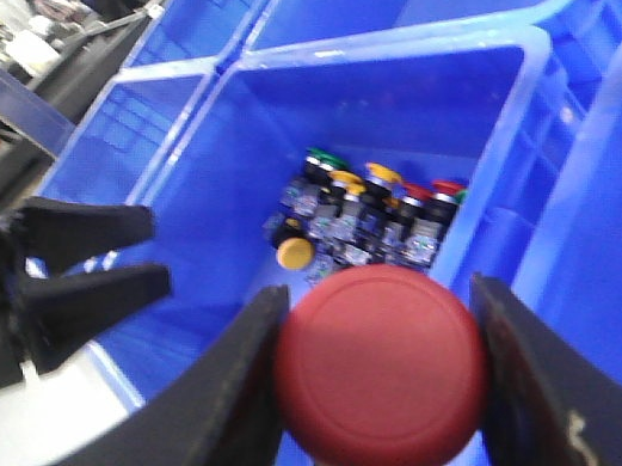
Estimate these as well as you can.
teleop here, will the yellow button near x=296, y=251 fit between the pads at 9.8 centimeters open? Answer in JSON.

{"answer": true}

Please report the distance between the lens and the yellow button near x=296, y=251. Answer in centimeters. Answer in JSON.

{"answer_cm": 63.6}

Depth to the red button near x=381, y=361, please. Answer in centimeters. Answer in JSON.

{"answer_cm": 10.4}

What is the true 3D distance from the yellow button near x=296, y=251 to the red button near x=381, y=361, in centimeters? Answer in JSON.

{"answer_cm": 54.2}

